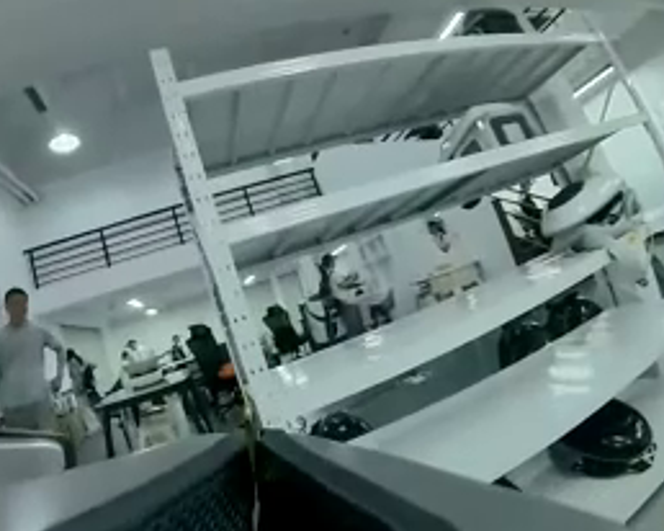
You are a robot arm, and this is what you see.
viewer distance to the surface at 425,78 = 56.4 in
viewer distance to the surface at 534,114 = 82.9 in
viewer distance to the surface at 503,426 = 47.2 in
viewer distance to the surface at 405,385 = 136.5 in
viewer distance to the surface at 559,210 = 56.9 in
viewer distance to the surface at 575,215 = 54.6 in
